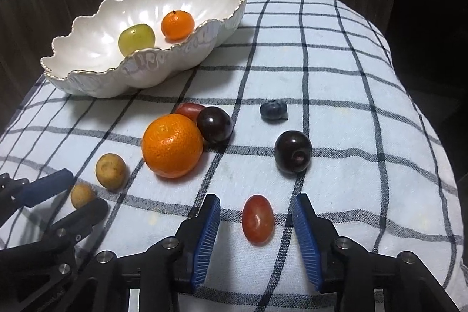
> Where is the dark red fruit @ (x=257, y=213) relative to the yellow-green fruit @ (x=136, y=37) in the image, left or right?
right
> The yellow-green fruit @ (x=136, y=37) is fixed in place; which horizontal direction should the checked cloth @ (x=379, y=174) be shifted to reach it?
left
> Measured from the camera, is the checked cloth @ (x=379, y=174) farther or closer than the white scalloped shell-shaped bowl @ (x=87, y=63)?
closer
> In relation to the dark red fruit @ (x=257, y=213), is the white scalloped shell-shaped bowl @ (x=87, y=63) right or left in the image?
left
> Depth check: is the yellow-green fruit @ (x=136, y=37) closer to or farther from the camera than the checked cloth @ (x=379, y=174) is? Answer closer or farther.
farther
